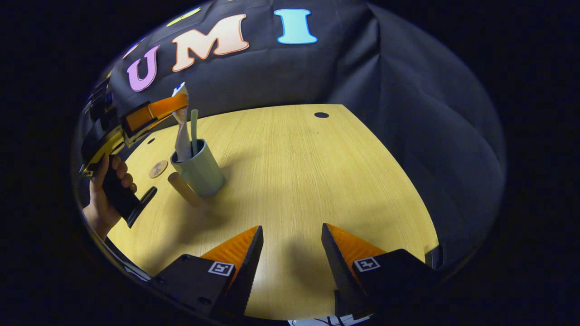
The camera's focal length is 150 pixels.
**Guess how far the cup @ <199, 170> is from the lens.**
approximately 230 mm

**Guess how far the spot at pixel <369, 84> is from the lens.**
approximately 535 mm

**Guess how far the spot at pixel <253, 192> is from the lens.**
approximately 272 mm

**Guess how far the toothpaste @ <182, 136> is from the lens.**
approximately 194 mm

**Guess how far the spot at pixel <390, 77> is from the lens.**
approximately 450 mm

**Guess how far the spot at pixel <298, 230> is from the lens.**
approximately 215 mm

